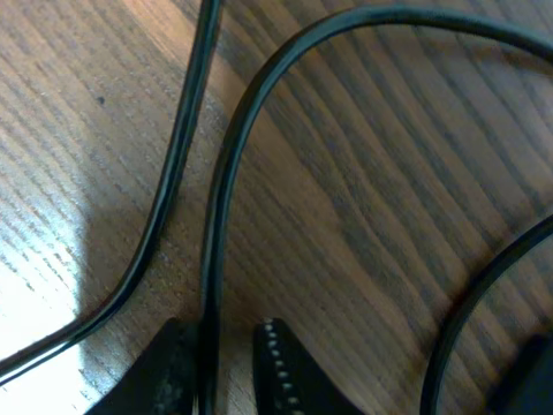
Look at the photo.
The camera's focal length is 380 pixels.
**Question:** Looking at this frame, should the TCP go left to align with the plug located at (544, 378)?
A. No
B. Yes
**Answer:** A

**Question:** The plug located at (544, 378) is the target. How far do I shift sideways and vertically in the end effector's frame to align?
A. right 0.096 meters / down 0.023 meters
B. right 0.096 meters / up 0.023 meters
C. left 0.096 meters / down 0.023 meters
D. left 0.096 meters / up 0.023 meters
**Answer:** A

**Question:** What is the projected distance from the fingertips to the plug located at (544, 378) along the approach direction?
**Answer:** 0.007 meters.

